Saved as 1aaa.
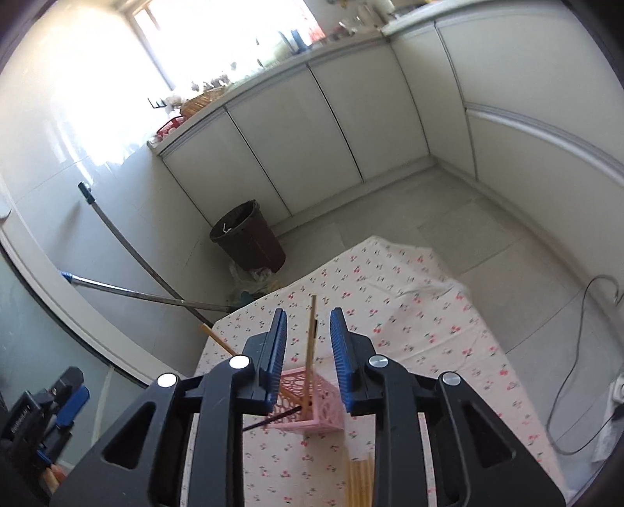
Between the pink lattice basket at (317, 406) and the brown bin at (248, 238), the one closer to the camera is the pink lattice basket.
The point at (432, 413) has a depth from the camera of 6.0 cm.
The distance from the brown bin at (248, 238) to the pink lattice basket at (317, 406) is 80.1 cm.
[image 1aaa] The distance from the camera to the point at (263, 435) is 31.5 cm.
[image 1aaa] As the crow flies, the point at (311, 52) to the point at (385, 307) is 102.3 cm.
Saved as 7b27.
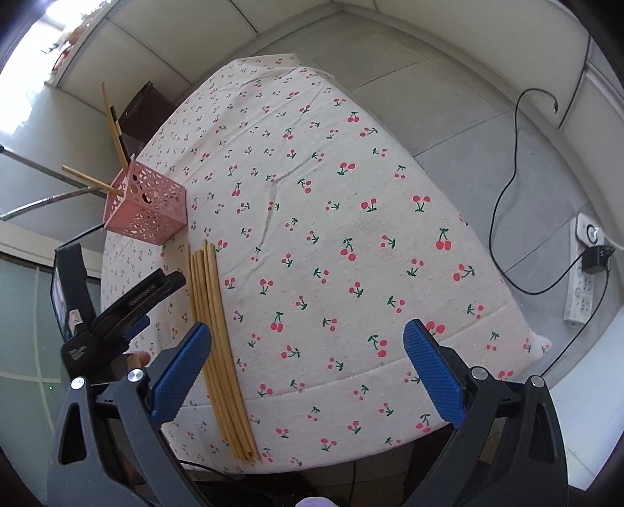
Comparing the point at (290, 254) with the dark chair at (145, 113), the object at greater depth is the dark chair at (145, 113).
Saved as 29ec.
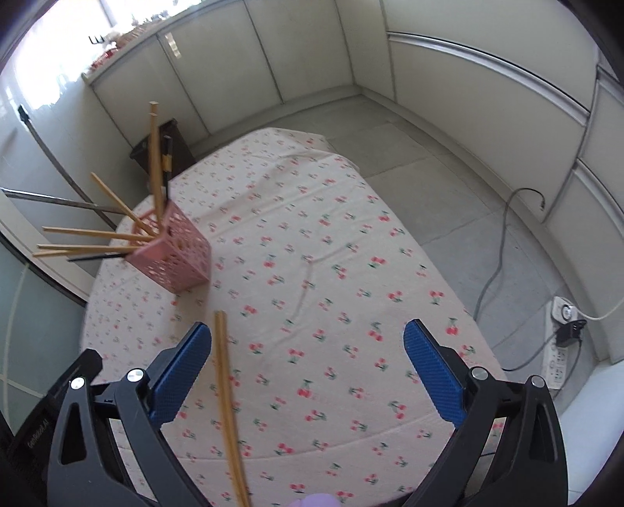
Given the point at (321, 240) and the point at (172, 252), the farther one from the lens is the point at (321, 240).
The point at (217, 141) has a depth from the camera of 109.5 cm.
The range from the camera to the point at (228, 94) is 91.3 cm.
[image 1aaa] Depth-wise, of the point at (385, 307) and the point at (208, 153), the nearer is the point at (385, 307).
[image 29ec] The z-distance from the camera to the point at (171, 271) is 26.8 cm.
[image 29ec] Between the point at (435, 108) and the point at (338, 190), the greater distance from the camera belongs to the point at (435, 108).
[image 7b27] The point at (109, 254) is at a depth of 41.4 cm.
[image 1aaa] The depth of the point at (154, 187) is 85.5 cm.
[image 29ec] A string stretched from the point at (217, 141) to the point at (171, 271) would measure 108.3 cm.
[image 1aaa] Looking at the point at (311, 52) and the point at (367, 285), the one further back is the point at (311, 52).
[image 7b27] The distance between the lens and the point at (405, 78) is 49.5 cm.
